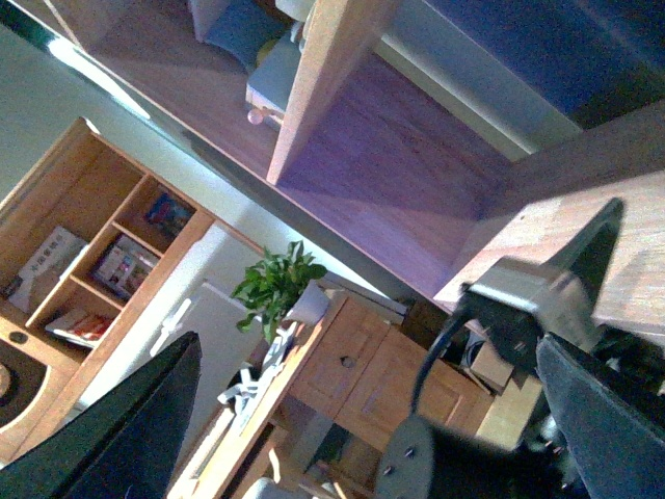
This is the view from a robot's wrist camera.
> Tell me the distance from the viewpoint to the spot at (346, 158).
About 26.1 in from the camera.
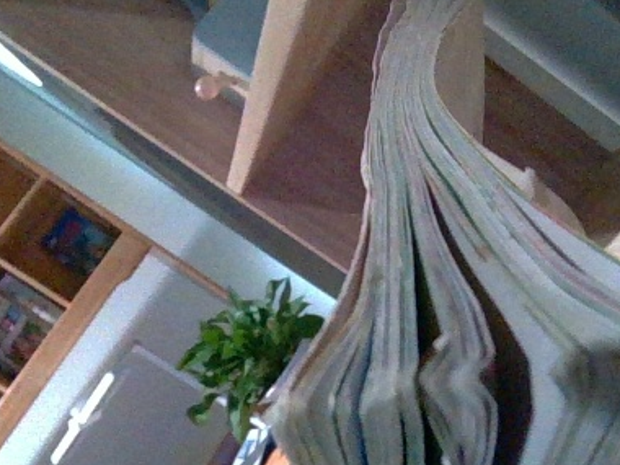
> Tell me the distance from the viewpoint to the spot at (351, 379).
About 2.5 in from the camera.
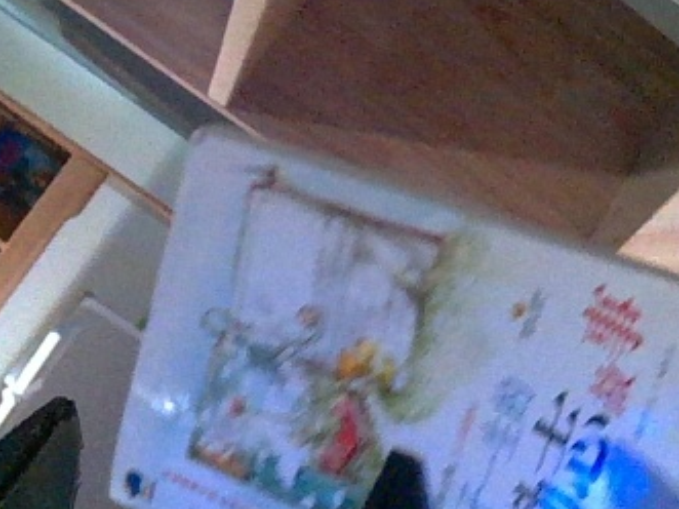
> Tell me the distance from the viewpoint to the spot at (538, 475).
About 7.7 in from the camera.
